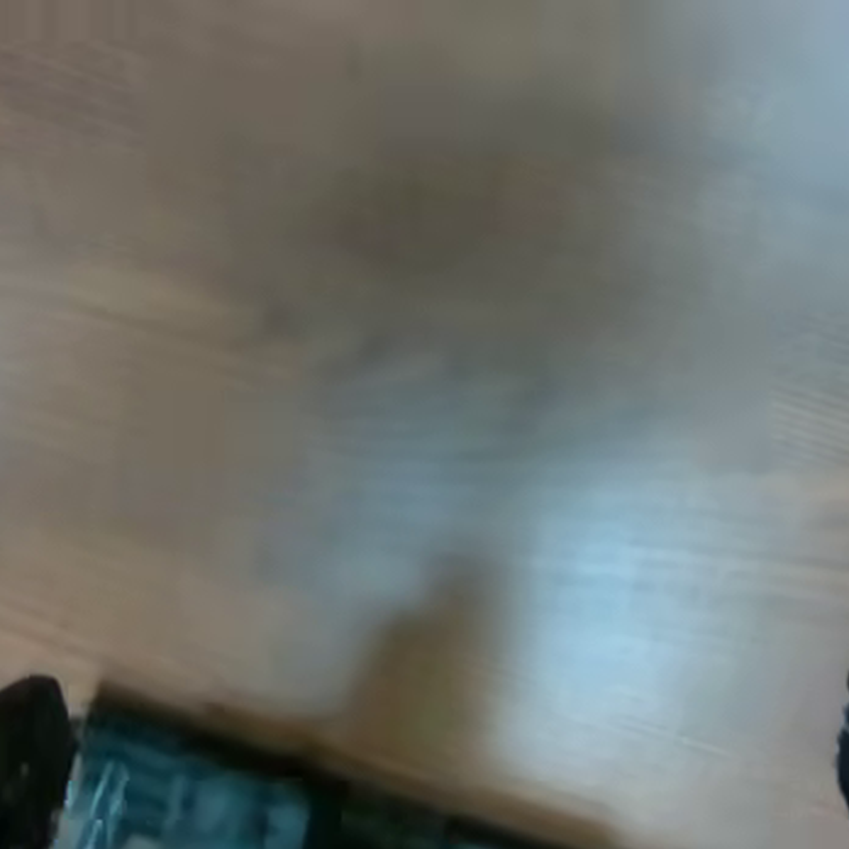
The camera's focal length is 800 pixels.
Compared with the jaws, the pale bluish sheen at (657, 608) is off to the right.
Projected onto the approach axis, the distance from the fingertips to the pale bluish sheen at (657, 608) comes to 174 millimetres.
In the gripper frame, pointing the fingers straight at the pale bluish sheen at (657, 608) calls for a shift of 75 millimetres to the right and 119 millimetres down.
